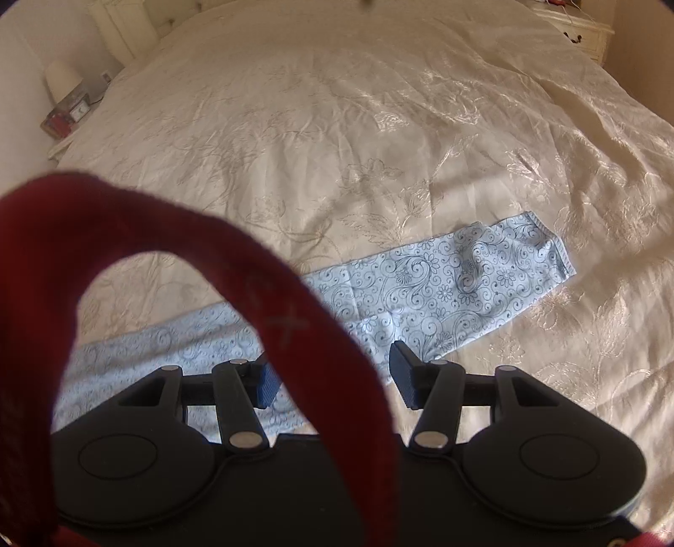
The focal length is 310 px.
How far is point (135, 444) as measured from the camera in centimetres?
4.7

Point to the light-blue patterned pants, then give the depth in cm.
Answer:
(455, 286), 29.7 cm

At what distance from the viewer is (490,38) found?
50.8 centimetres

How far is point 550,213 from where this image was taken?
0.988 ft

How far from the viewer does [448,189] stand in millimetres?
345

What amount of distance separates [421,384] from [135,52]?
71.82 inches

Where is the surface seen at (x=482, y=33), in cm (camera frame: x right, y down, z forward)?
(33.8, -58.3, 52.4)

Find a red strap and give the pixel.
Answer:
[295,328]

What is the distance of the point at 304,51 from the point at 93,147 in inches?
26.23

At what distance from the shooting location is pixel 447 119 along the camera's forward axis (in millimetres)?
400

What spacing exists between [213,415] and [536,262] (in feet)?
1.215

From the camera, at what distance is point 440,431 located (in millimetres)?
60

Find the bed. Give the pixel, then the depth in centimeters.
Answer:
[358,126], 43.3 centimeters

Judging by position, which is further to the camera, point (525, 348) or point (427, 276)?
point (427, 276)

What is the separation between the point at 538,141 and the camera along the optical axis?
344 mm

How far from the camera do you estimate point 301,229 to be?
0.365 metres

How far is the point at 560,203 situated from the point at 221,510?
0.405 meters

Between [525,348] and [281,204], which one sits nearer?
[525,348]

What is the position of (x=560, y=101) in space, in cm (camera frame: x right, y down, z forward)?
(36.7, -29.4, 36.7)

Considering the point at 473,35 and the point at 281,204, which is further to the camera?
the point at 473,35
